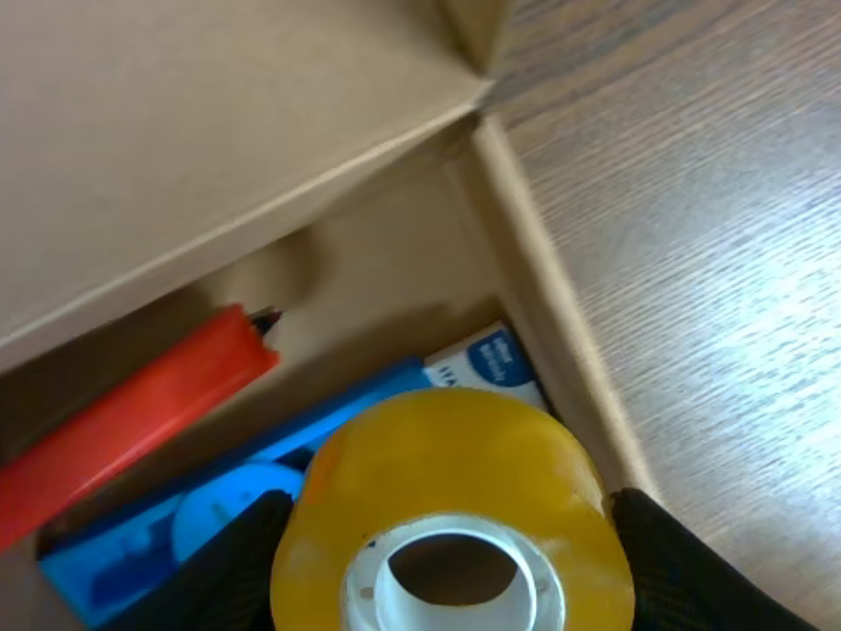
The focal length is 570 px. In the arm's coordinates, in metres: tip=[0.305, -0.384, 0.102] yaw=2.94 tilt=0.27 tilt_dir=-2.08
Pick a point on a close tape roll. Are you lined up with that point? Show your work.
Close tape roll: at (451, 465)
Spot straight below the gripper: (434, 362)
Offset right in the picture ~ -0.002 m
Offset up in the picture ~ 0.018 m, after correcting for the viewing angle (in raw pixels, the point is below the landing spot)
Picture right, in the arm's axes = (cos(yaw), sin(yaw)) = (cos(2.94), sin(2.94)) = (-0.980, 0.200)
Picture up, in the arm's axes = (-sin(yaw), cos(yaw)) = (-0.200, -0.980)
Move = offset right * picture right + offset up * picture up = -0.002 * (-0.980, 0.200) + 0.018 * (-0.200, -0.980) = (-0.002, -0.018) m
Goal = tip + move = (0.305, -0.384) + (-0.002, -0.018) = (0.303, -0.402) m
Length of the move = sqrt((-0.002)**2 + (-0.018)**2) = 0.018 m
Lined up (within 0.02 m)? 0.018 < 0.02, so yes
